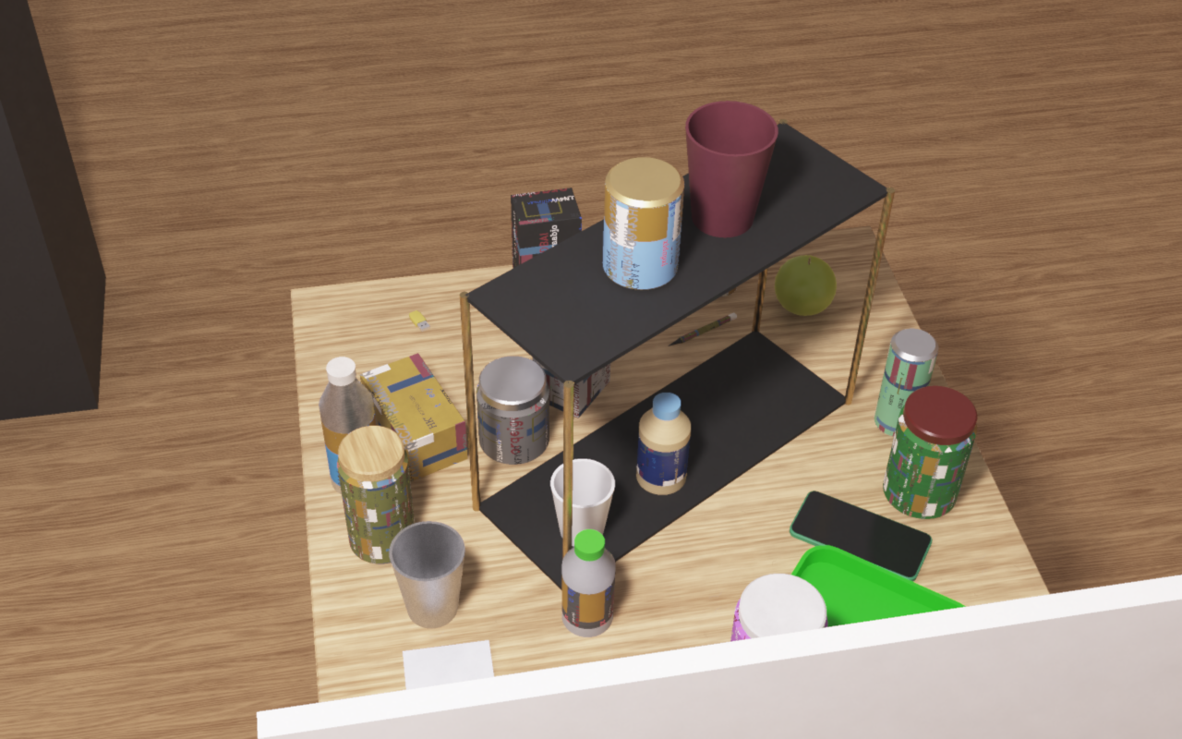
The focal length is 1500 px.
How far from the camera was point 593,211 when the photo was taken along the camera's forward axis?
346.3 cm

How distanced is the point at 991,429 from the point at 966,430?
1.477 m

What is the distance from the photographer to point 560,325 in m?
1.419

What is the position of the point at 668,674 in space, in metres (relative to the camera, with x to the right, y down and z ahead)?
(0.053, 0.211, 1.037)

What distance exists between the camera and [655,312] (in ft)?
4.703

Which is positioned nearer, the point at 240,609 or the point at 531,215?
the point at 531,215

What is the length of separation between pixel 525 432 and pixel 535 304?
27.6cm

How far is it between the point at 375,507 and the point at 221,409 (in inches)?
61.07

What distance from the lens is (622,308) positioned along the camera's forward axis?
1.437 m

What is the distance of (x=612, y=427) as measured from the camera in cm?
175.8

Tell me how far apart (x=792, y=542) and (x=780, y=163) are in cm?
41.3

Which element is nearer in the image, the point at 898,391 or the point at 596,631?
the point at 596,631

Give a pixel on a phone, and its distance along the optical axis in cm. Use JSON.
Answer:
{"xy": [861, 534], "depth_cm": 164.9}

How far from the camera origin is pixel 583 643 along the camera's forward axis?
1.553 meters

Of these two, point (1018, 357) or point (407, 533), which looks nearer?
point (407, 533)

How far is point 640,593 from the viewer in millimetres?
1598

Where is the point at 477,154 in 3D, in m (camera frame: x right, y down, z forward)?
(-0.271, -0.515, 3.605)

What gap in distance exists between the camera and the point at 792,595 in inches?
56.09
